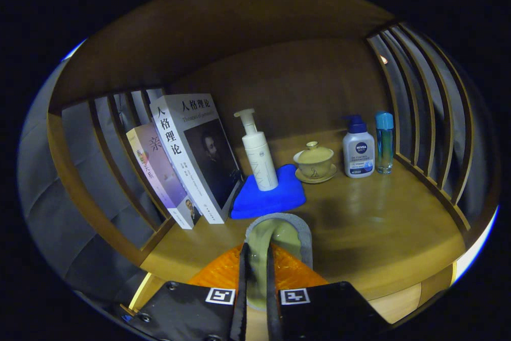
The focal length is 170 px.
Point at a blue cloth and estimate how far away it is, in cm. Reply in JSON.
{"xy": [258, 203], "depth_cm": 28.6}
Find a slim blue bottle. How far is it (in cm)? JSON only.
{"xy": [384, 117], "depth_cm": 21.5}
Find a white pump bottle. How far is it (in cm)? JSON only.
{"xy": [255, 145], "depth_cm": 29.0}
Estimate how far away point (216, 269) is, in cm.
9.4
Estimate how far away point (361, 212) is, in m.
0.218
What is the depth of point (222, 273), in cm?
9.0
